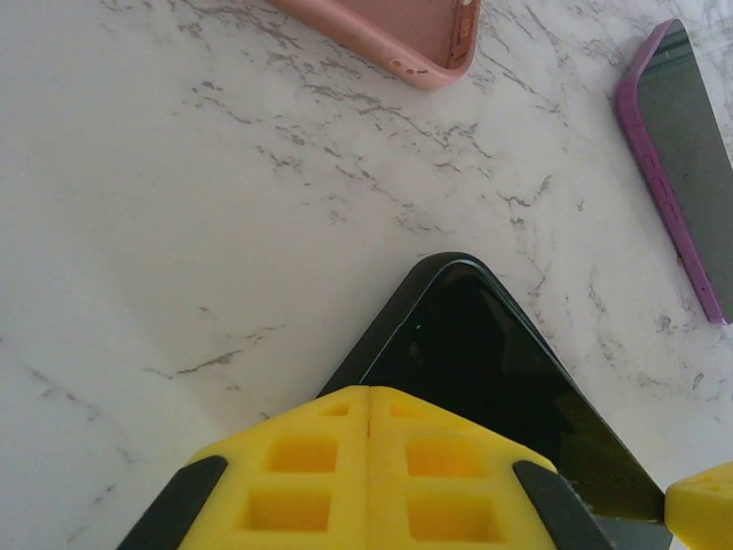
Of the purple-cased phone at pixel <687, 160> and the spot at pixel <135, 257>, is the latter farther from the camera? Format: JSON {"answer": false}
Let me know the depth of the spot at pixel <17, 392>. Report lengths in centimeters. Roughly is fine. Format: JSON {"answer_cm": 7}
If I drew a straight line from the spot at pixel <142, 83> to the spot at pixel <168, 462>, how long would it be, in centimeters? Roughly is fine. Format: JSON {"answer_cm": 7}
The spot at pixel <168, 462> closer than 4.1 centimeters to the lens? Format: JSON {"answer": false}
